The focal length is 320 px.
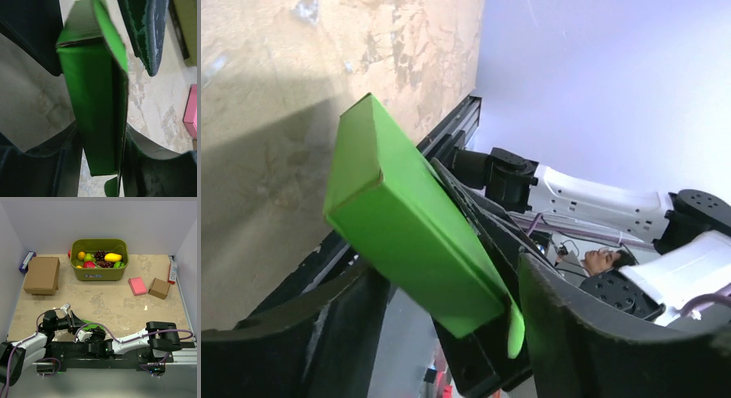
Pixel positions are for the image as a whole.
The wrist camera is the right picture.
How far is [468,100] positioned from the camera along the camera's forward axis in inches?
28.04

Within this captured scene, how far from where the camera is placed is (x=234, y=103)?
13.7 centimetres

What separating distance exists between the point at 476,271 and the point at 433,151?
0.364 m

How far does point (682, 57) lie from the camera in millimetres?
640

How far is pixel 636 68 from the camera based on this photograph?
2.196ft

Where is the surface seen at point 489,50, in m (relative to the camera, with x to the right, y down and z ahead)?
(0.040, -0.332, 0.705)

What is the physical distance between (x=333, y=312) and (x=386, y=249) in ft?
0.082

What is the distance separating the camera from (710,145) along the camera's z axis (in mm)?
709

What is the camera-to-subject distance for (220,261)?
145 mm

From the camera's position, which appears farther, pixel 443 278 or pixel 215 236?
pixel 215 236

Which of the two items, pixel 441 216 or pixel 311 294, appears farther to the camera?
pixel 441 216

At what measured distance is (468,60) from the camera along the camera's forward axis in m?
0.585

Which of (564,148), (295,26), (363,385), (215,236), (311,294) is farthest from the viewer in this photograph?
(564,148)

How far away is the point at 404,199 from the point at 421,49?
29.7cm

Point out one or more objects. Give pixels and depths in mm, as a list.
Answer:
- paper box (408, 224): 100 mm

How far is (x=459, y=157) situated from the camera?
1.749ft

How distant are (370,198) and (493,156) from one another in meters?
0.431

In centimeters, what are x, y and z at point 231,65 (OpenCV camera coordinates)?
(-9.9, -5.6, 13.2)
